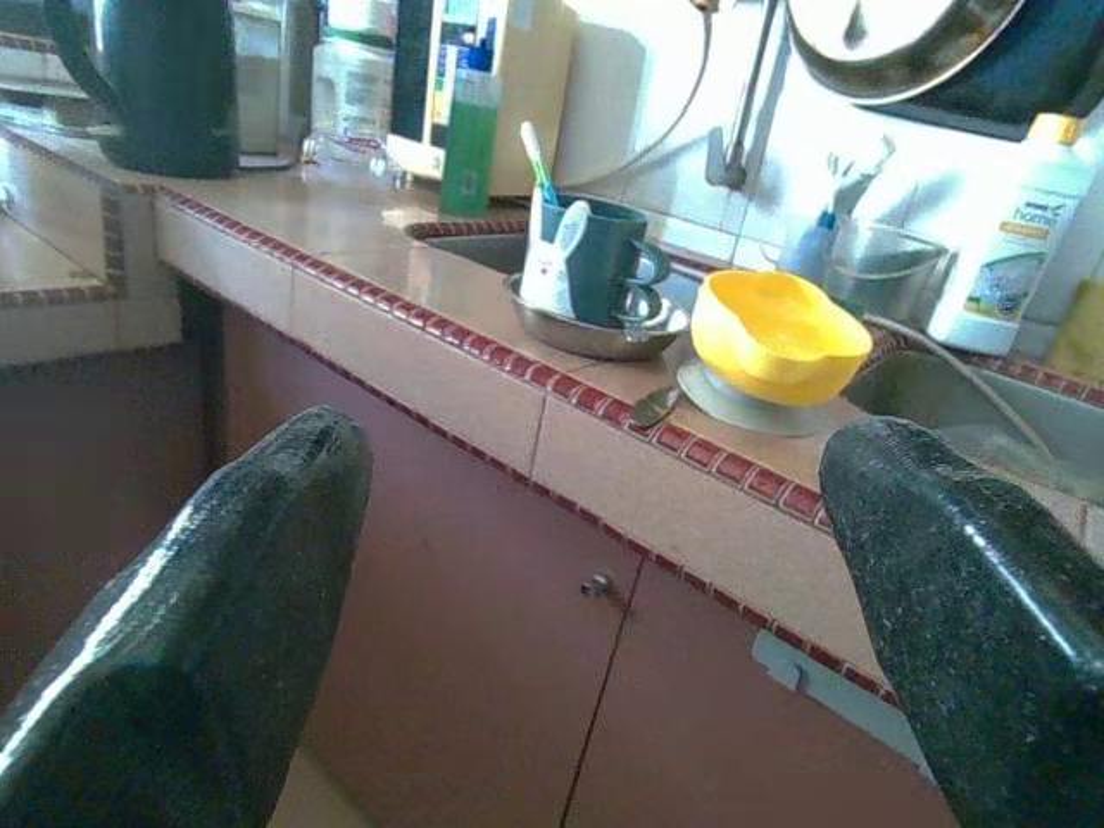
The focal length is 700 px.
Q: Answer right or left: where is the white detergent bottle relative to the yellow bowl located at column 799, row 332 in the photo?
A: right
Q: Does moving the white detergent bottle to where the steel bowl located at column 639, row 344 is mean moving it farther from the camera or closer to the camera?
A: closer
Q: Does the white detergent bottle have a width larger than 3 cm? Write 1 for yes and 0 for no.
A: 1
